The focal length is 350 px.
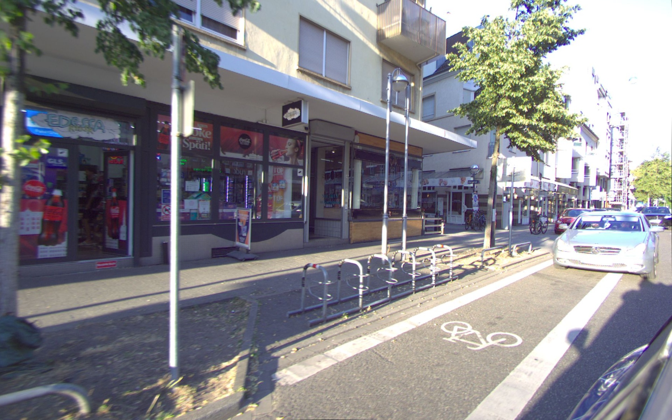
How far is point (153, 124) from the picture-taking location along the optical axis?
7.15 m

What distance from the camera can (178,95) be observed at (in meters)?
2.85

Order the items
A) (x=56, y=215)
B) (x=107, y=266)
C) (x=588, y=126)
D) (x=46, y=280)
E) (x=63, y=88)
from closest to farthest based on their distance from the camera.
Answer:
(x=63, y=88) < (x=46, y=280) < (x=56, y=215) < (x=107, y=266) < (x=588, y=126)

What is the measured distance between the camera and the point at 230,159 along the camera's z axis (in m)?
8.40

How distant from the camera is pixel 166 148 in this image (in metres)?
7.34

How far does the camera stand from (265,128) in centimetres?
906

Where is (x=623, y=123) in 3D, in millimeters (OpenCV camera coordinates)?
(46763, -12714, 55658)

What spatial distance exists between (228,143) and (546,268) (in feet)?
26.5

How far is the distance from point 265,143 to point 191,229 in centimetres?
283

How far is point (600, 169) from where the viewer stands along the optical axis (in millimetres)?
47490

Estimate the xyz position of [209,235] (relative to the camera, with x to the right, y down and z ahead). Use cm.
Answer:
(-283, 67, 808)

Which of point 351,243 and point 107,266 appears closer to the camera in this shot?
point 107,266

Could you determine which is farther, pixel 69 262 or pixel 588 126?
pixel 588 126

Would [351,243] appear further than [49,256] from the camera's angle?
Yes

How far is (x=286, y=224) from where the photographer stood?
968 centimetres

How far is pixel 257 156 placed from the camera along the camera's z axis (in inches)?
351

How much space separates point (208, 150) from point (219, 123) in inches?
27.6

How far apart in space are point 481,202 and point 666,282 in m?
15.5

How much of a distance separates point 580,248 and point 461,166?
54.7ft

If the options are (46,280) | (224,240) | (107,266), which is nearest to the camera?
(46,280)

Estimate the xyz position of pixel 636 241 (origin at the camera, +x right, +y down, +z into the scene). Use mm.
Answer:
(6390, 718, 7289)

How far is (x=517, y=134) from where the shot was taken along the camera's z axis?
9.95 metres

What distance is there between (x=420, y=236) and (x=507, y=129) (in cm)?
540
